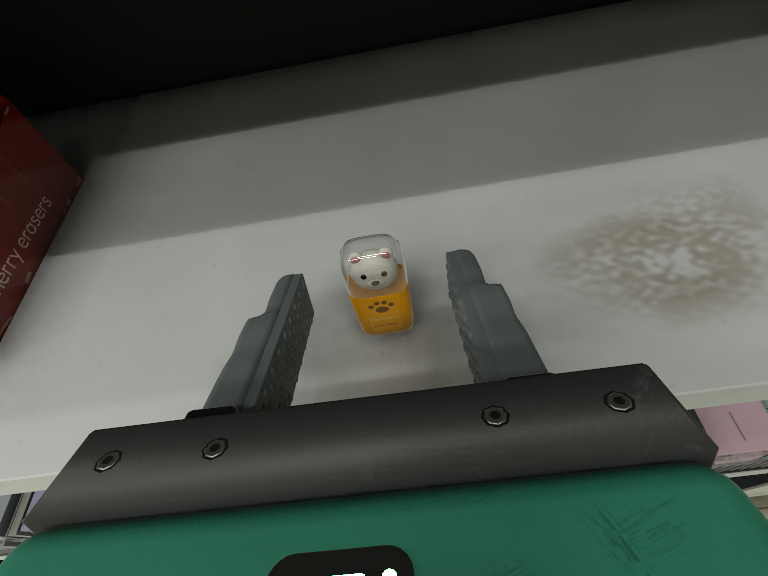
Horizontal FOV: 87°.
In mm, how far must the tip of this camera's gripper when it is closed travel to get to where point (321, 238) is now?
79

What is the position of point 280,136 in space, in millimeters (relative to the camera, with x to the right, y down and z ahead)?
(-76, -111, 295)

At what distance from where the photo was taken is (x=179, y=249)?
24.3cm

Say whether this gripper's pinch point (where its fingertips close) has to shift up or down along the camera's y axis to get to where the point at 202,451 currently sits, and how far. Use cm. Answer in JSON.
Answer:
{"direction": "down", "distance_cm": 3.1}

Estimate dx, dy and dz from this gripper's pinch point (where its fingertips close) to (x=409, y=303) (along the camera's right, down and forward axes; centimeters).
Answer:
(1.4, 0.8, 0.8)

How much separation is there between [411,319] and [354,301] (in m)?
0.031

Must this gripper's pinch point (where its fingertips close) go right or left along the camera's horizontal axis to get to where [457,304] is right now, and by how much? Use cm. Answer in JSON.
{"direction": "right", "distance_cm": 2.7}

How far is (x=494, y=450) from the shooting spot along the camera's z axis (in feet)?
0.210

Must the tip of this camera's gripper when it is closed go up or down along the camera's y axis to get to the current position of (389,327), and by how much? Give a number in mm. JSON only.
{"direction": "down", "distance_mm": 20}

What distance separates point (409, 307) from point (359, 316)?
0.072ft

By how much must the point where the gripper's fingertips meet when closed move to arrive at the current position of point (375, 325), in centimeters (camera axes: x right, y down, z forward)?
(-0.1, 1.9, 1.6)

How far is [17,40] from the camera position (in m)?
0.321

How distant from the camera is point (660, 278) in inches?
7.36

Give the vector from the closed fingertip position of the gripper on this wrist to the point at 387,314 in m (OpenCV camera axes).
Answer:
(0.004, 0.013, 0.009)

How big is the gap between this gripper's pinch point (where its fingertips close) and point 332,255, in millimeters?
66

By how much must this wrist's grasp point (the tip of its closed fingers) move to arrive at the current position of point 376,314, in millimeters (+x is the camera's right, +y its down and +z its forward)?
(-1, 13, 8)

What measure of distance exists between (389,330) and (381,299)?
0.027 metres

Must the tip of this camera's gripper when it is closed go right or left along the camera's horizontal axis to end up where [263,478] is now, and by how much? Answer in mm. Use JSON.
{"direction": "left", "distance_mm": 17}

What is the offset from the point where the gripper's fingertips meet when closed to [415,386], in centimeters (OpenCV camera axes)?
(1.6, 4.4, 1.0)

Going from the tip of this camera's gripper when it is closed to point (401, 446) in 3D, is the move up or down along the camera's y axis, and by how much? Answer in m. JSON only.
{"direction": "down", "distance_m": 0.028}
